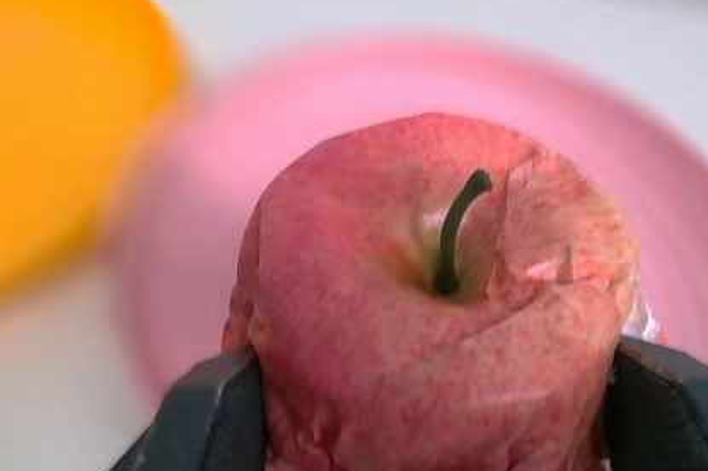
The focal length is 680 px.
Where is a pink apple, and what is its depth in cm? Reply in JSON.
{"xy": [439, 342], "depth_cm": 7.9}
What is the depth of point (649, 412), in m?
0.08
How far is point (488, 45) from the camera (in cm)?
29.9
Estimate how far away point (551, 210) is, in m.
0.09
